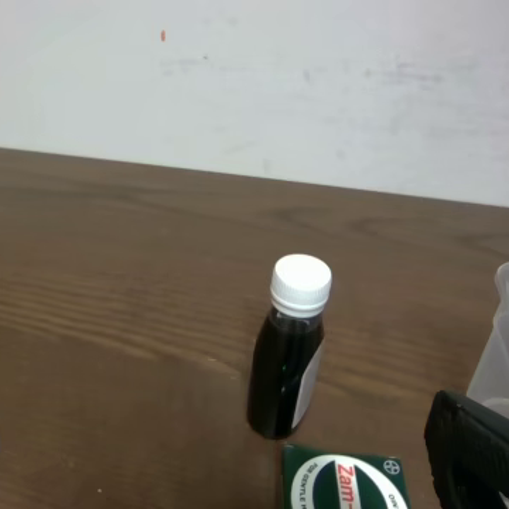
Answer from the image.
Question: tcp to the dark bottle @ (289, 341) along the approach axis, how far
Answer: It's 13 centimetres.

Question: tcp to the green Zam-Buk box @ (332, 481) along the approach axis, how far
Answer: It's 8 centimetres.

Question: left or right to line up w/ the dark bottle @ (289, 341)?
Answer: Right, no doubt.

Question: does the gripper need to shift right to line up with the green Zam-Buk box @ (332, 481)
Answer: yep

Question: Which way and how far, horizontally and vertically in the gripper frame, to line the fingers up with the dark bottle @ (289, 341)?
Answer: It's 5 centimetres right and 8 centimetres down.

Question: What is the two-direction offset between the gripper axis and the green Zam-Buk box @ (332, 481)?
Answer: Shift 7 centimetres right and 13 centimetres down.

